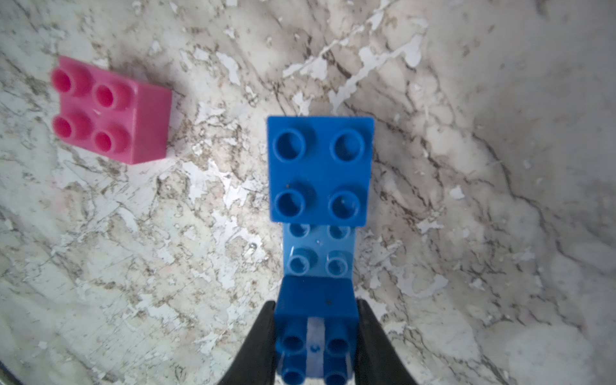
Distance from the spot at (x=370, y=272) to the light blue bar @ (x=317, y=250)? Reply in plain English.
The estimated distance from the spot at (x=370, y=272) to the light blue bar @ (x=317, y=250) is 4.7 cm.
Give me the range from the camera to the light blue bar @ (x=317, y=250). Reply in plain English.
In camera coordinates, the light blue bar @ (x=317, y=250) has a depth of 8.6 cm.
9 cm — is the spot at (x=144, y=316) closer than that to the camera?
No
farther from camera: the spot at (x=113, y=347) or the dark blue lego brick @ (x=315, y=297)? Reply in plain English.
Of the spot at (x=113, y=347) and the dark blue lego brick @ (x=315, y=297), the camera is farther from the spot at (x=113, y=347).
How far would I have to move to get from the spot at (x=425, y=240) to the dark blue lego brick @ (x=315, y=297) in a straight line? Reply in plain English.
distance from the spot at (x=425, y=240) to the dark blue lego brick @ (x=315, y=297) is roughly 6.6 cm
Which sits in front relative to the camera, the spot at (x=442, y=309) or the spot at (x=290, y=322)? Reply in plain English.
Of the spot at (x=290, y=322) and the spot at (x=442, y=309), the one nearer the lens is the spot at (x=290, y=322).
